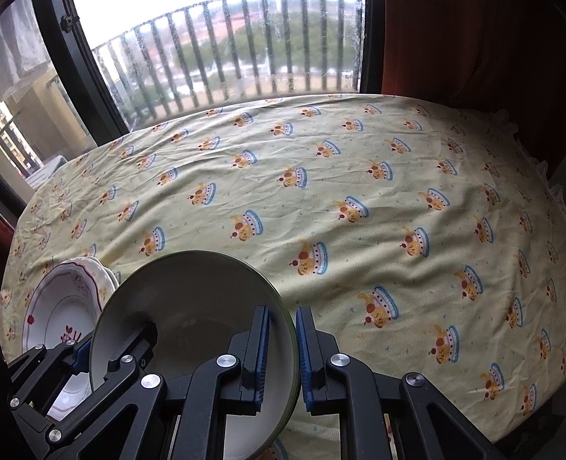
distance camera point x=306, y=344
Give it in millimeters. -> about 84 millimeters
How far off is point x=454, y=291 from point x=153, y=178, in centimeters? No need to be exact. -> about 42 centimeters
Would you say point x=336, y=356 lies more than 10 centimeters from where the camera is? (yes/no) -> no
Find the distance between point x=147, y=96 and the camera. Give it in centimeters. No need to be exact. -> about 54 centimeters
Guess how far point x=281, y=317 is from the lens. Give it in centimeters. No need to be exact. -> about 11 centimeters
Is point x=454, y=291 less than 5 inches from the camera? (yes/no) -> no
